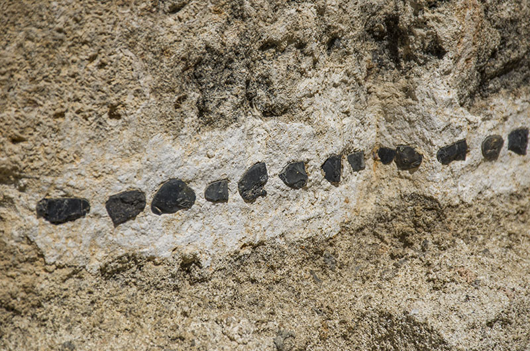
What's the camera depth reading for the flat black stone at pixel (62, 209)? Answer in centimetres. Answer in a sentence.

The distance between the lens and the flat black stone at pixel (62, 209) is 32 cm.

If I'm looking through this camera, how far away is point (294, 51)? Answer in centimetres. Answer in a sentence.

Point (294, 51) sits 36 cm from the camera.

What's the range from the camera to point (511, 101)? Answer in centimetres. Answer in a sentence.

The distance between the camera and point (511, 101) comes out to 41 cm.

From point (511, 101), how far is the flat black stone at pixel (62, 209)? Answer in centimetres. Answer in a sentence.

The distance from point (511, 101) to the flat black stone at pixel (62, 209) is 26 cm.

